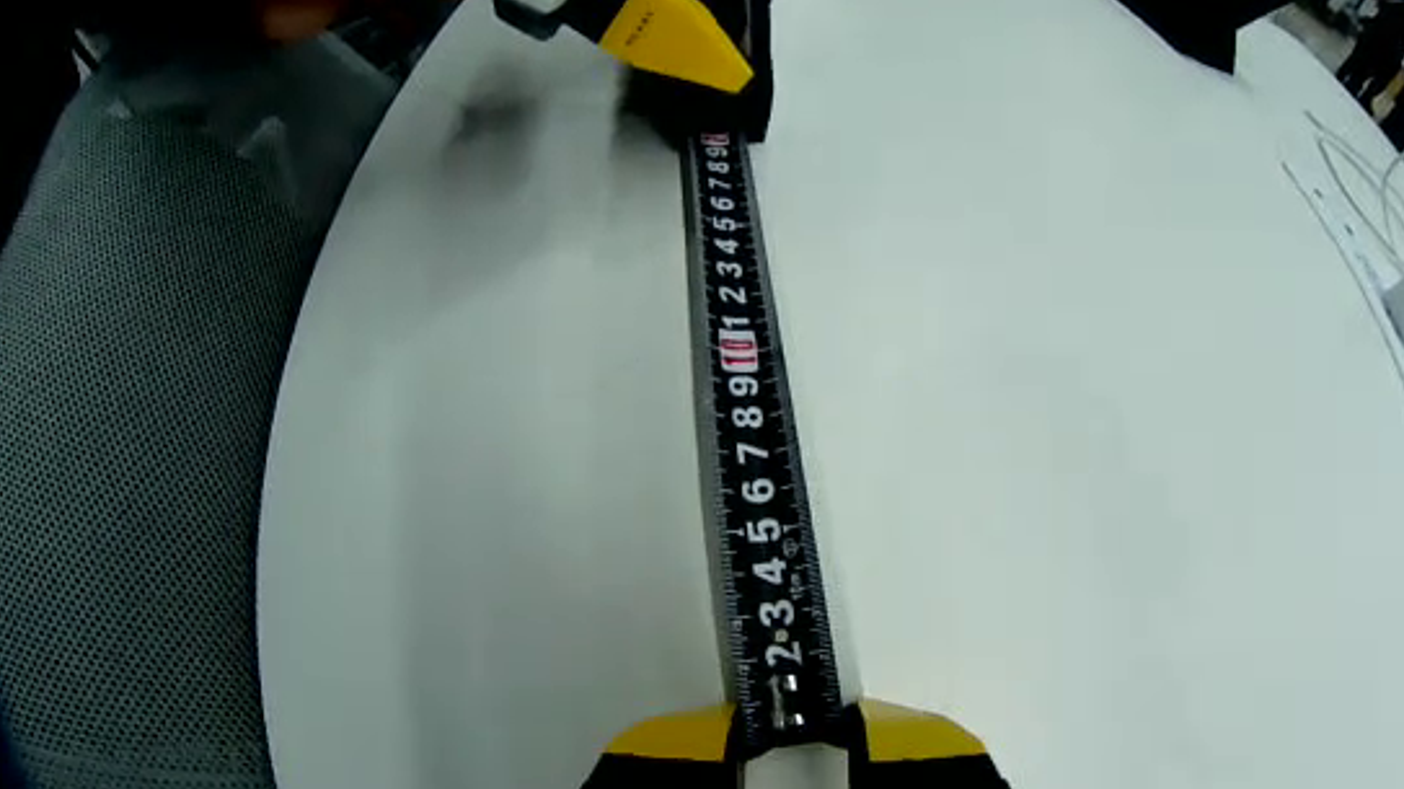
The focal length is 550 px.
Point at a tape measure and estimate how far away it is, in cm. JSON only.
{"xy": [766, 562], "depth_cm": 12.3}
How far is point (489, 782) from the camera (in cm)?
11.5
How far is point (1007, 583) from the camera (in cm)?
13.4
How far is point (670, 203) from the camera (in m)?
0.180
